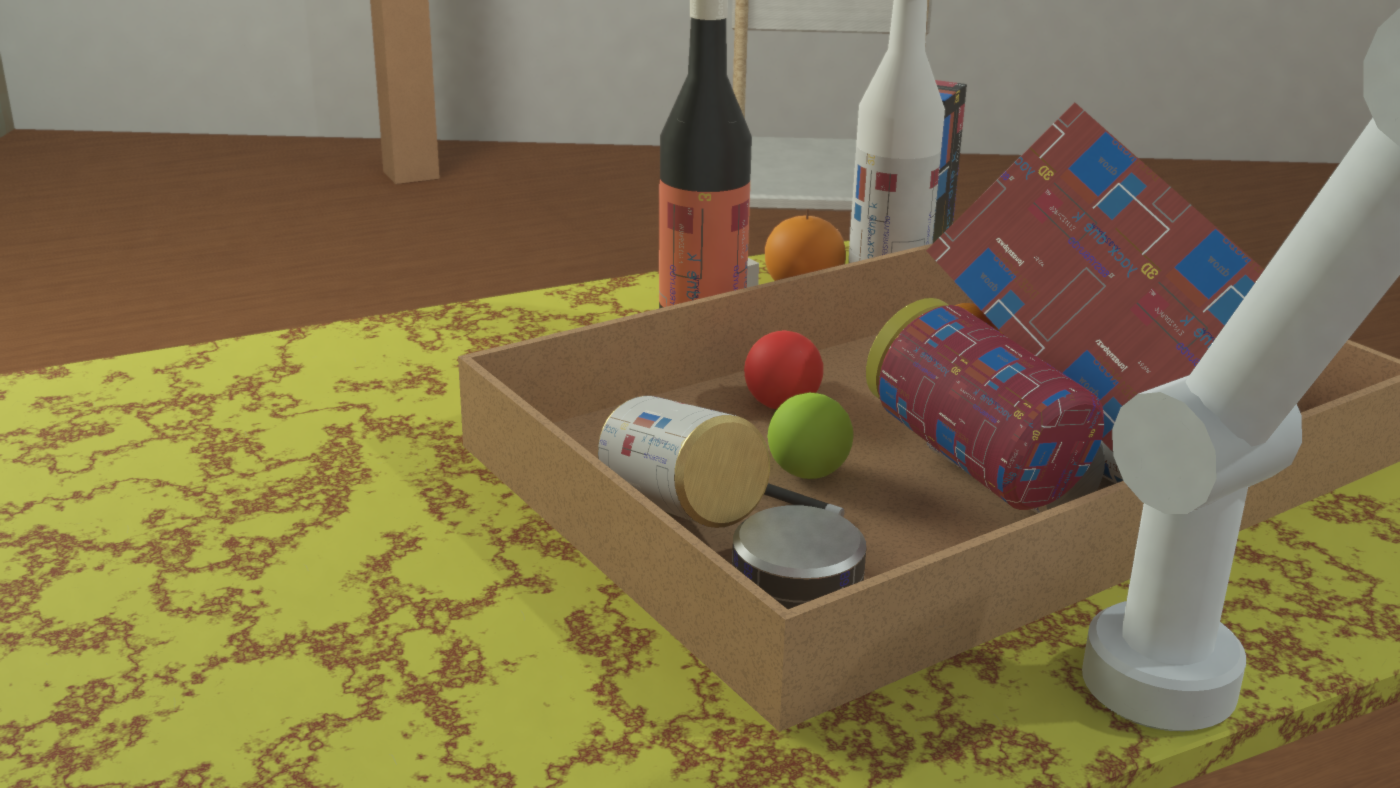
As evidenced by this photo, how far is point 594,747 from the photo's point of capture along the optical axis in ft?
2.62

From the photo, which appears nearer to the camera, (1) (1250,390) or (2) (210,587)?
(1) (1250,390)

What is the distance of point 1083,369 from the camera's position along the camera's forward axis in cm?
98.2

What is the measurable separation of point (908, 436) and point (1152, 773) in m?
0.38

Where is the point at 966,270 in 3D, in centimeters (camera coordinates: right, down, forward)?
(19.3, -8.9, 105.5)

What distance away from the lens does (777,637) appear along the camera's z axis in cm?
79.0

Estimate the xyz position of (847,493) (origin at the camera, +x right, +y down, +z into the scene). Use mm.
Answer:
(106, 72, 1048)

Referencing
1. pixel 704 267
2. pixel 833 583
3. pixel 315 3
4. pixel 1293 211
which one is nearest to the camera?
pixel 833 583

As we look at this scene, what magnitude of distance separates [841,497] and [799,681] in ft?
0.84

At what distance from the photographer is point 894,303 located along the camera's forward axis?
130.6 centimetres

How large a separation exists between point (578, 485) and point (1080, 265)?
0.38 m

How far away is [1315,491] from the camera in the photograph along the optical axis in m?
1.06

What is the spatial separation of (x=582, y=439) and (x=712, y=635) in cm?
30.2

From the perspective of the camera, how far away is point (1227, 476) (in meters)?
0.74

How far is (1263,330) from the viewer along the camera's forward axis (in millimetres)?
708

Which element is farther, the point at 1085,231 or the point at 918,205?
the point at 918,205

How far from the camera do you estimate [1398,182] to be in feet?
2.08
